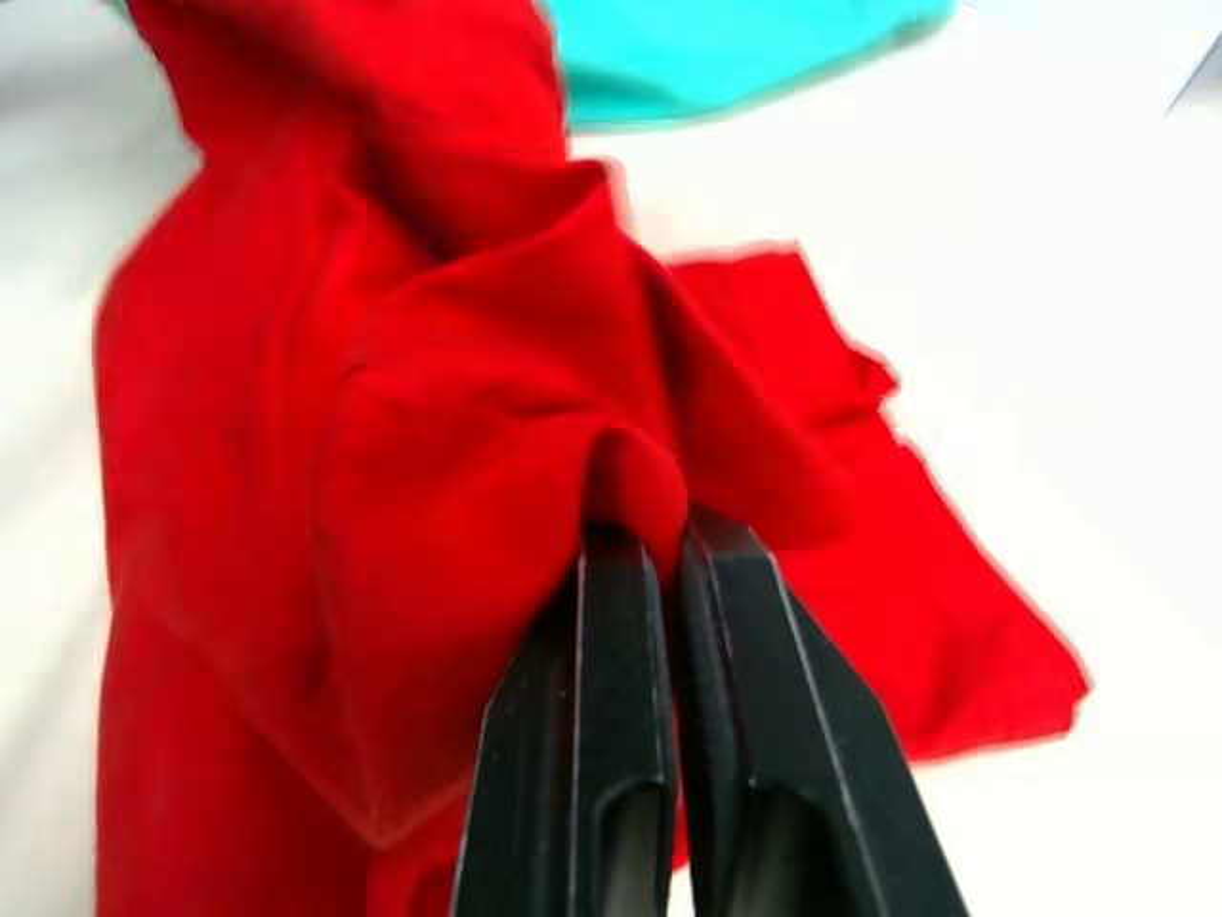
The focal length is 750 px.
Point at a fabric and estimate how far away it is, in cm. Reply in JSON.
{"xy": [396, 358], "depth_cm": 9.5}
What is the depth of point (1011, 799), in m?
0.157
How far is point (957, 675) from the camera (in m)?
0.177
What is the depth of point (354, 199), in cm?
13.8
